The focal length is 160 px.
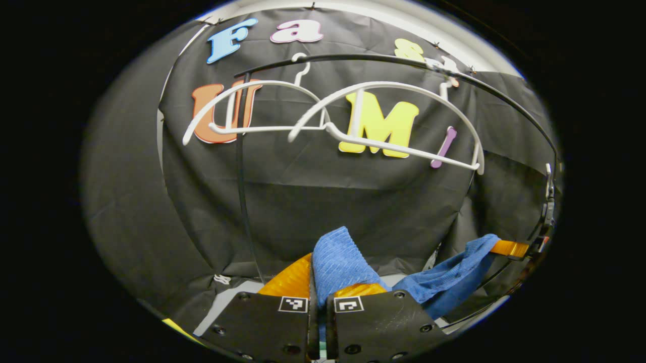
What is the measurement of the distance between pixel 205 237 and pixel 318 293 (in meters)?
0.899

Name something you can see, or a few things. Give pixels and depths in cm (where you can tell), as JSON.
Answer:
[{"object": "blue garment", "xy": [338, 255], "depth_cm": 10.8}, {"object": "black rail", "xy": [384, 59]}]

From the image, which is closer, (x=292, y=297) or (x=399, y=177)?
(x=292, y=297)

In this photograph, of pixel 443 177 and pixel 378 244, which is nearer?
pixel 443 177

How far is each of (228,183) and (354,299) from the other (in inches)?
25.32

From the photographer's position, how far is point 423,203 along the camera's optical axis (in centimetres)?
74.7

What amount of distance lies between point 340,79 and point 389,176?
1.678 feet

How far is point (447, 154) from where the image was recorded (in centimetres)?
64.1

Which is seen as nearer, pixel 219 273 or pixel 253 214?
pixel 253 214

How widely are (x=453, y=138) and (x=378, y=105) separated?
1.624ft

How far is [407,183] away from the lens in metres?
0.717

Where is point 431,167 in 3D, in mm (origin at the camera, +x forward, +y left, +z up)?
(678, -547, 106)

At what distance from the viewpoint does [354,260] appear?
4.01 inches

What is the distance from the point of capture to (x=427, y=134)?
638mm

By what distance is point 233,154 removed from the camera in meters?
0.517

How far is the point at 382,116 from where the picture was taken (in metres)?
0.561

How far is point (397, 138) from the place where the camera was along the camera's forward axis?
2.039ft

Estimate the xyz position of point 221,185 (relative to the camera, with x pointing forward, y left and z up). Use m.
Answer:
(0.561, 0.407, 0.004)
